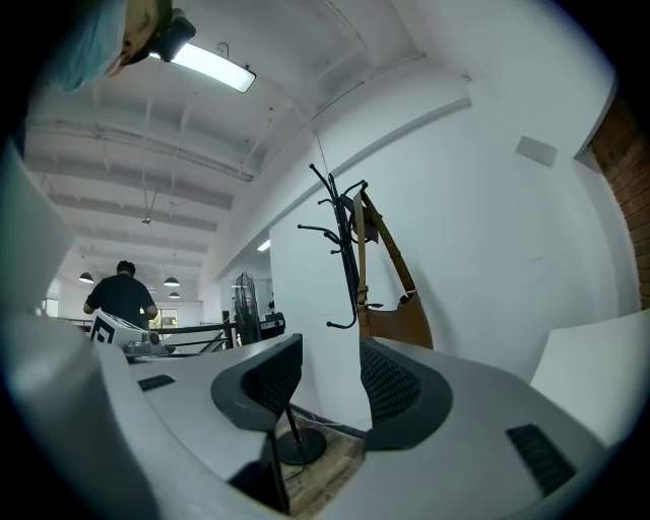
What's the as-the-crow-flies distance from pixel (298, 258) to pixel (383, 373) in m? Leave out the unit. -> 1.34
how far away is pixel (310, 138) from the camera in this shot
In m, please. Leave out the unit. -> 1.44
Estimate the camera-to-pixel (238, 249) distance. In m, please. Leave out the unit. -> 2.32
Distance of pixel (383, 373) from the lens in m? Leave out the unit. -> 0.07
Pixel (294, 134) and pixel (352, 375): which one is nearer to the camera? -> pixel (352, 375)
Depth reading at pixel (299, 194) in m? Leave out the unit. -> 1.41
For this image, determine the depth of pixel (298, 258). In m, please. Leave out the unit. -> 1.38
